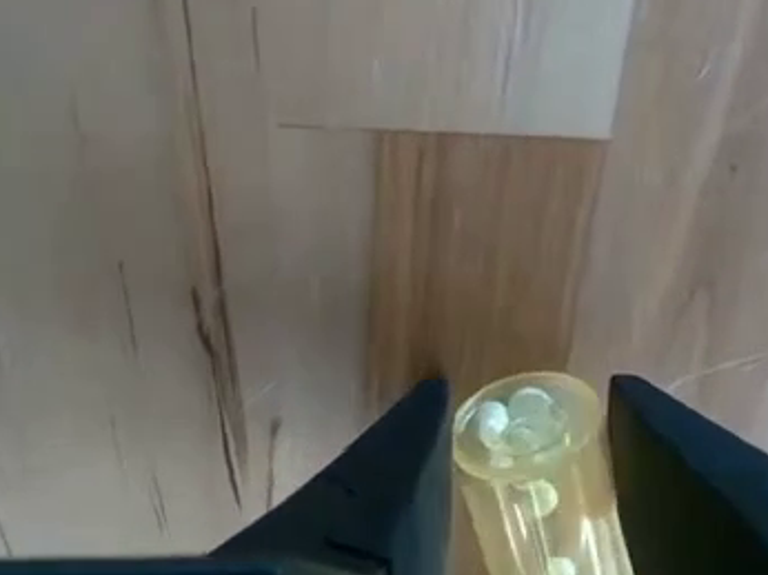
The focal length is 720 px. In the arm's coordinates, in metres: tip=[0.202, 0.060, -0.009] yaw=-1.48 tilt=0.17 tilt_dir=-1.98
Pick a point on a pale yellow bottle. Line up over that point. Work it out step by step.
Pale yellow bottle: at (531, 458)
Where the gripper would land: (539, 406)
Gap right in the picture ≈ -0.003 m
Gap up in the picture ≈ -0.006 m
Picture right, in the arm's axes = (cos(yaw), sin(yaw)) = (cos(-1.48), sin(-1.48)) = (0.091, -0.996)
Picture up, in the arm's axes = (-sin(yaw), cos(yaw)) = (0.996, 0.091)
Move = gap right · picture right + gap up · picture up = -0.003 · (0.091, -0.996) + (-0.006) · (0.996, 0.091) = (-0.006, 0.002) m
Target = tip + move = (0.202, 0.060) + (-0.006, 0.002) = (0.196, 0.062) m
Distance to move = √((-0.006)² + 0.002²) = 0.006 m
Lined up before moving (within 0.02 m)? 0.006 < 0.02, so yes
